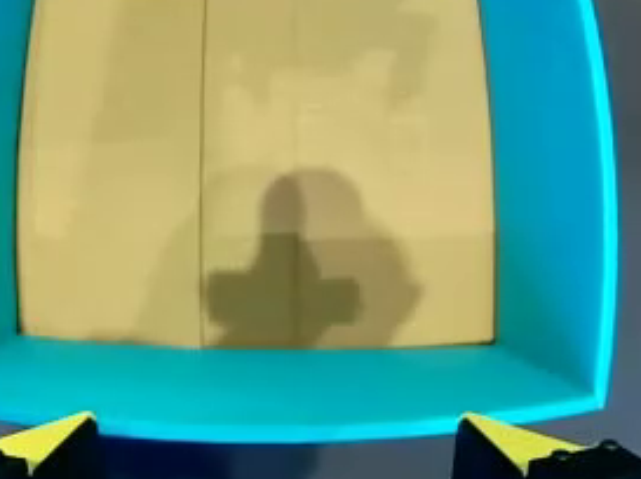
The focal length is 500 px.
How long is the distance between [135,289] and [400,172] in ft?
0.669

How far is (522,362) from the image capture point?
29.5 cm

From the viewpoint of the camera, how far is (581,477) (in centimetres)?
6.4

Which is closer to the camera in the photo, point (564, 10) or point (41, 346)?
point (564, 10)

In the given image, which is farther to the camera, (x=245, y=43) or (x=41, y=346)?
(x=245, y=43)

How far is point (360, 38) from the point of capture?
0.340 meters

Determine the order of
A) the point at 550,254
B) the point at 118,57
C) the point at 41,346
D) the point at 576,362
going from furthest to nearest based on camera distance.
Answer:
1. the point at 118,57
2. the point at 41,346
3. the point at 550,254
4. the point at 576,362

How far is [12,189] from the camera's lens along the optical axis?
0.315 meters

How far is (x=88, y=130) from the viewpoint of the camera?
32.4cm

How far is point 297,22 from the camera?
13.21 inches

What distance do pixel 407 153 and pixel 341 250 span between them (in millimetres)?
83

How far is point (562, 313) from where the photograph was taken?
0.848ft

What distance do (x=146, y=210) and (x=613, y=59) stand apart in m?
0.408

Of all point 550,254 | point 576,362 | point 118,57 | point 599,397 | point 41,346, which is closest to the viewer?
point 599,397

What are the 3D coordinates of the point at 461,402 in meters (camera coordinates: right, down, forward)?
(0.071, 0.080, 0.230)

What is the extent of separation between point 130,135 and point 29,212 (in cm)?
9.7

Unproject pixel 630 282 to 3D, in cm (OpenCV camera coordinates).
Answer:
(26.9, 3.8, 36.9)

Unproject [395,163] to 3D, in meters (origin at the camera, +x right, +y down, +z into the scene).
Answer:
(0.053, -0.053, 0.345)

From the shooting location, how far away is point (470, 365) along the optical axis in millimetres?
298

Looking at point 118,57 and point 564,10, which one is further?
point 118,57

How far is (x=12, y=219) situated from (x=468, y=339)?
1.147 feet

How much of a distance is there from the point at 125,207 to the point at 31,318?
113mm

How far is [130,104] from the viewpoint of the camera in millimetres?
326
